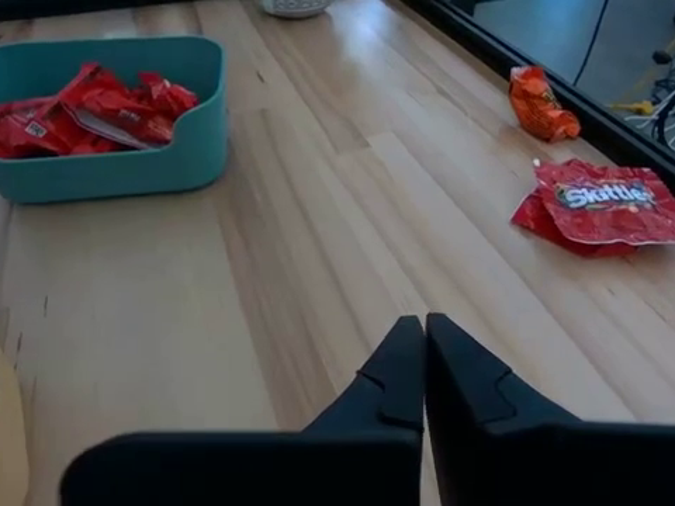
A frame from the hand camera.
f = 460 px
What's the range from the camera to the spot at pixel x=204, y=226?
0.275 m.
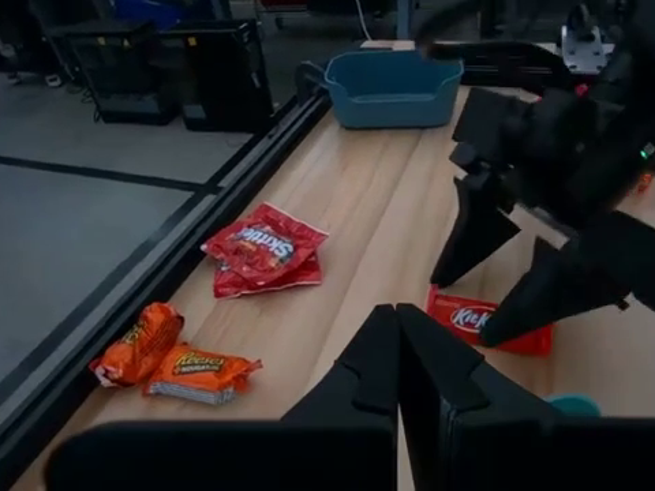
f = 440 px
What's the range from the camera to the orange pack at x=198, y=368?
0.267 m.
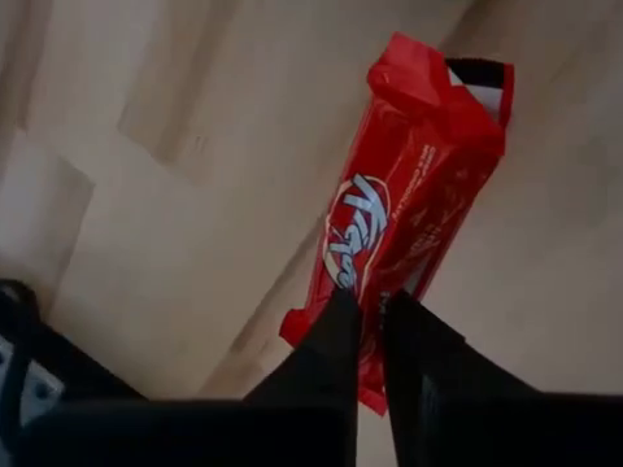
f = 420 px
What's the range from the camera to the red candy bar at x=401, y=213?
0.083 m.
